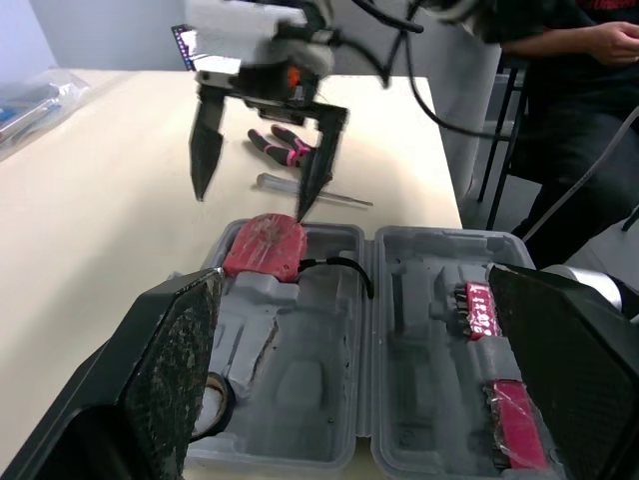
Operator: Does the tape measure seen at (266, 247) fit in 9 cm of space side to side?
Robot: Yes.
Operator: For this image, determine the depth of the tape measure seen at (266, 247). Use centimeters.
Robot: 31.1 cm.
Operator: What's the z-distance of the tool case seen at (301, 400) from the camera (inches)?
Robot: 8.6 in.
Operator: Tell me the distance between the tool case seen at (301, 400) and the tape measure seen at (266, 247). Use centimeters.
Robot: 12.8 cm.
